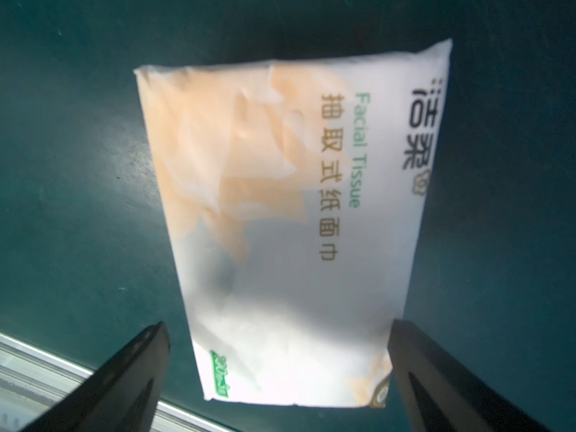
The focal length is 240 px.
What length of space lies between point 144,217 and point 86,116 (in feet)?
0.182

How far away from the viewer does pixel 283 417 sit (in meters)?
0.202

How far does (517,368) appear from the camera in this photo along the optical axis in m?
0.171

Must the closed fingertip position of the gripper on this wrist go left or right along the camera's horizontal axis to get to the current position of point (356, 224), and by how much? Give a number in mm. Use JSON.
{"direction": "right", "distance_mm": 28}

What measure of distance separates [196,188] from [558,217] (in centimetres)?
17.5

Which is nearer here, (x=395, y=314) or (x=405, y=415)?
(x=395, y=314)

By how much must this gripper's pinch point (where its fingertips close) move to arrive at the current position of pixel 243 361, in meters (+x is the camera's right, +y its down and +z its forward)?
(-0.014, 0.010, 0.006)

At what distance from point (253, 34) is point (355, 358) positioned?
13.5 centimetres

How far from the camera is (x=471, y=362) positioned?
0.170m

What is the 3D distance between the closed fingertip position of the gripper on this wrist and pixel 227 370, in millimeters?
27

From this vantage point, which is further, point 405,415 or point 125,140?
point 405,415

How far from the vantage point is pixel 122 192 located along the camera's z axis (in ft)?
0.429

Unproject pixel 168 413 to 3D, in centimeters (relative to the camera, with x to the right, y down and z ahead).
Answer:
(-10.3, 15.6, 20.7)

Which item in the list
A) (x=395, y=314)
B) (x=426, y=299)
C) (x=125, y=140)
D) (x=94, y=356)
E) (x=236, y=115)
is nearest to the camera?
(x=236, y=115)

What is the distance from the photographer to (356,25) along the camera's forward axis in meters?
0.101

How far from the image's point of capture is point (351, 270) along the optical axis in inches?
3.49

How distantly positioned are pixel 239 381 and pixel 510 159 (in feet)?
0.517

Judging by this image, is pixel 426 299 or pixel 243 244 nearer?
pixel 243 244

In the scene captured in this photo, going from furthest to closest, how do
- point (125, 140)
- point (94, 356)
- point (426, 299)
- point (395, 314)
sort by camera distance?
1. point (94, 356)
2. point (426, 299)
3. point (125, 140)
4. point (395, 314)

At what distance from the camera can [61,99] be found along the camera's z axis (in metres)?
0.112

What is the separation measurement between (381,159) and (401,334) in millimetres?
62

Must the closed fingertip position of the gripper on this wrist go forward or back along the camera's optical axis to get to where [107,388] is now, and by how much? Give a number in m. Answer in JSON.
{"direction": "back", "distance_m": 0.035}

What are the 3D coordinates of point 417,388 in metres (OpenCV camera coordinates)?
(0.044, 0.055, 0.088)

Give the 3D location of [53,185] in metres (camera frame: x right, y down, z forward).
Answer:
(-0.134, -0.016, 0.130)

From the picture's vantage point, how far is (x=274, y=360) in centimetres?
10.3

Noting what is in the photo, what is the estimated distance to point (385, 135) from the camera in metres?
0.072

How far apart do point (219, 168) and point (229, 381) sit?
87mm
